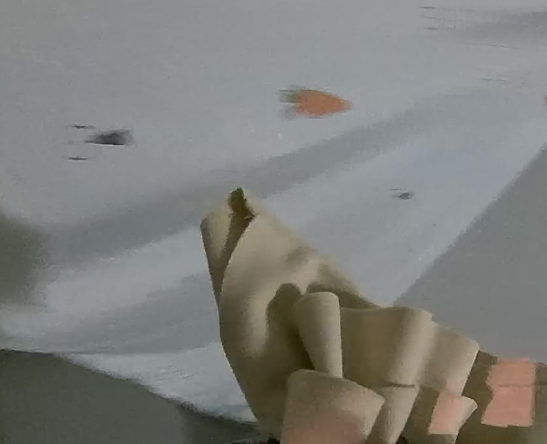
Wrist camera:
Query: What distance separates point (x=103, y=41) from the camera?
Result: The depth is 15.1 in.
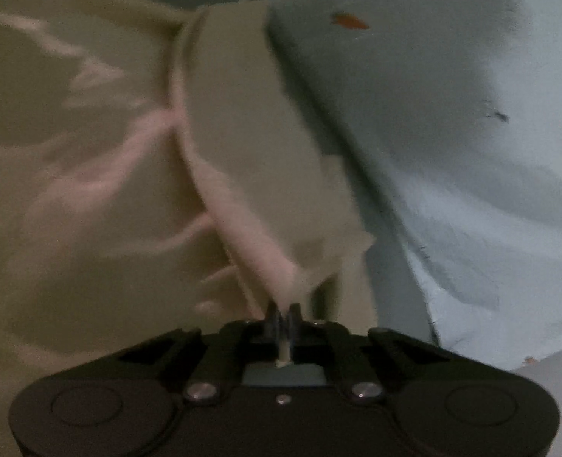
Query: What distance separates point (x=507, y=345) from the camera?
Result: The depth is 17.9 in.
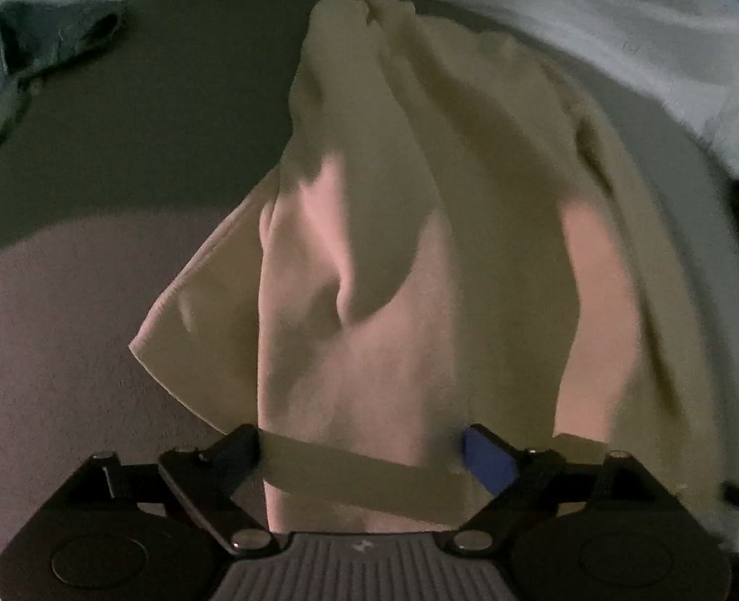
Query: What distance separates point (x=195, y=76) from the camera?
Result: The depth is 9.6 in.
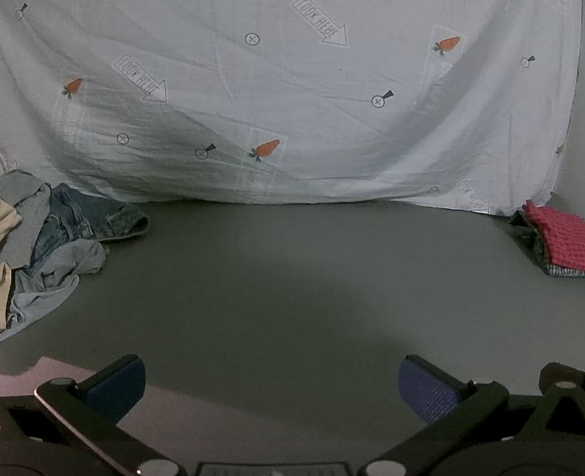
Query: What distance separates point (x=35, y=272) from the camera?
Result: The depth is 22.3 in.
